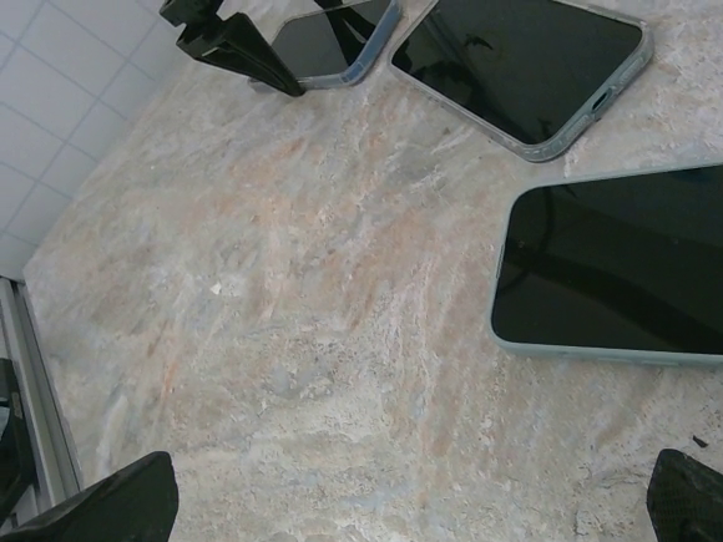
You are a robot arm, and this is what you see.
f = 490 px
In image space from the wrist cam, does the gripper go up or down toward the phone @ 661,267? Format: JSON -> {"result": "up"}
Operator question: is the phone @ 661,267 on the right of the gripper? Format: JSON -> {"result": true}
